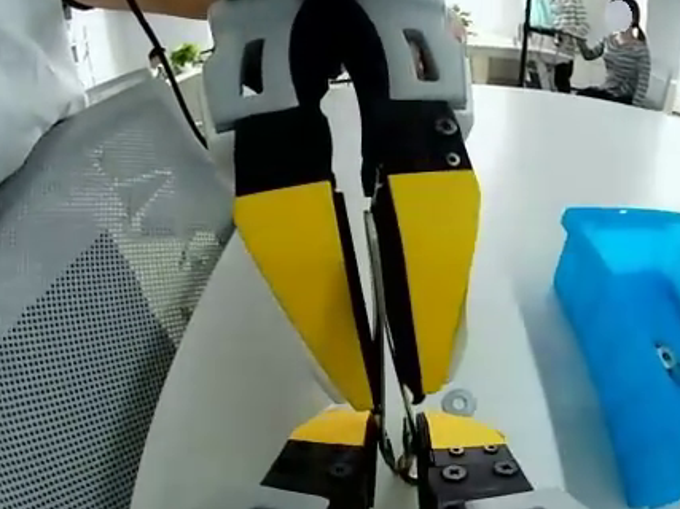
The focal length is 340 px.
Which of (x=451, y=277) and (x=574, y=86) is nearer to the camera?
(x=451, y=277)

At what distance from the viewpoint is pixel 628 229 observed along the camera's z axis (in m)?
0.15

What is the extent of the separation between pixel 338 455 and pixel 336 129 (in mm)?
439

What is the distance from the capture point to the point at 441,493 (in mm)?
57

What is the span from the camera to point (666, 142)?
367 millimetres

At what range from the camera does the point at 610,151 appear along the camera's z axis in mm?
333

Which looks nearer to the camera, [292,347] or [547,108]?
[292,347]

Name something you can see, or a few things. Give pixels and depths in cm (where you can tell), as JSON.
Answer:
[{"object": "desk", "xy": [556, 190], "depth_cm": 26.9}, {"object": "tweezers", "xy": [381, 299]}]

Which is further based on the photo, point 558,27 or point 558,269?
point 558,27

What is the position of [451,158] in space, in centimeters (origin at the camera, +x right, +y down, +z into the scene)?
(2.4, -2.2, 7.0)

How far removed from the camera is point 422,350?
62mm

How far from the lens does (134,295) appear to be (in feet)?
0.68

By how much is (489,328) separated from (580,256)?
64 mm

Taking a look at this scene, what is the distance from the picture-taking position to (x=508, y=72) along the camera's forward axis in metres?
2.18

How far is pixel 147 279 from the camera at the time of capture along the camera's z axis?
220mm

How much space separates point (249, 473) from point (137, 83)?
29.8 centimetres

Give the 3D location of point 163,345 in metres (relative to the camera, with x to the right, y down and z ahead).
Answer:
(-0.128, 0.063, 0.210)

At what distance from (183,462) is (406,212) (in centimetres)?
15.9
